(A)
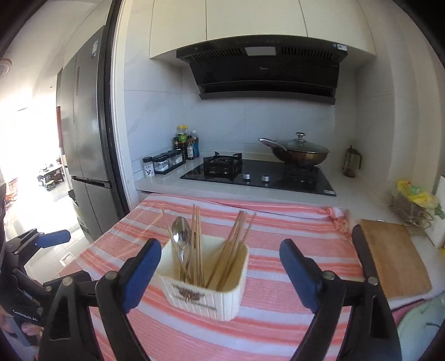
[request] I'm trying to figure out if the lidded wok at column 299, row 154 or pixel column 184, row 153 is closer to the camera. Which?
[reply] The lidded wok at column 299, row 154.
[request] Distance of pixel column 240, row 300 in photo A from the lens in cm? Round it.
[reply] ~27 centimeters.
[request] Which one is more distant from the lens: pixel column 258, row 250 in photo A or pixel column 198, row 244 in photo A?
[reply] Pixel column 258, row 250 in photo A.
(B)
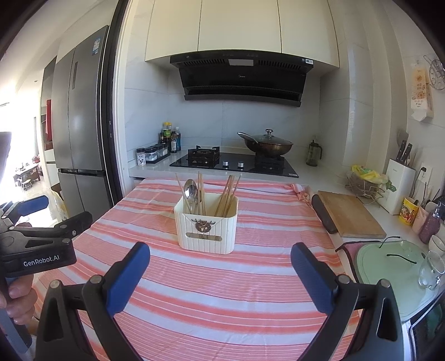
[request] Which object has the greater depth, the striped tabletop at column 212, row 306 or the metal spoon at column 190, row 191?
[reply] The metal spoon.
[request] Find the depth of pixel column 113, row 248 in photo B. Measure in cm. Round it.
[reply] ~43 centimeters.
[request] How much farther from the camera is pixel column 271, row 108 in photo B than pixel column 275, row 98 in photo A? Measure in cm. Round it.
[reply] 22 centimeters.
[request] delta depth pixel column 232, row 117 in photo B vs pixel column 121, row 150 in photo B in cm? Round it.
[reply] ~41 centimeters.
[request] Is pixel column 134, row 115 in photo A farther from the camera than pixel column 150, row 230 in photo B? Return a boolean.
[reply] True
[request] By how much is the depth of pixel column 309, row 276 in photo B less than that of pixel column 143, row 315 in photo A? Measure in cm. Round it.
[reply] 19 centimeters.
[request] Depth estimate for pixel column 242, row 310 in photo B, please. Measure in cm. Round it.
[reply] ~29 centimeters.
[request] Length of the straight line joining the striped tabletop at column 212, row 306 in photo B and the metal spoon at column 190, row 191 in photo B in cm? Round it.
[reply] ~32 centimeters.
